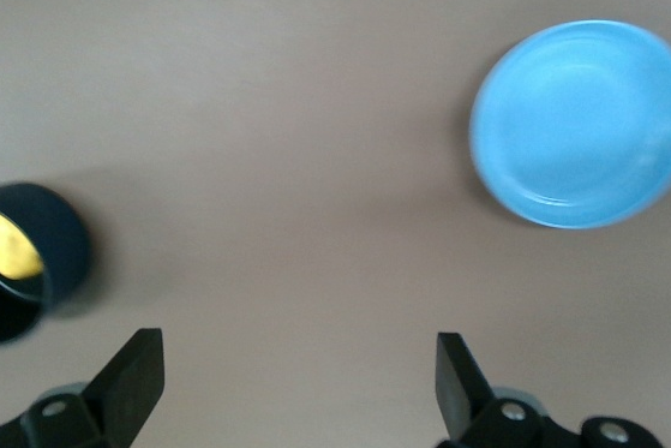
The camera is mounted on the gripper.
To center on the plate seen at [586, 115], the arm must translate right.
In the pointing direction, the distance still to close between the jaws and the plate is 11.6 inches.
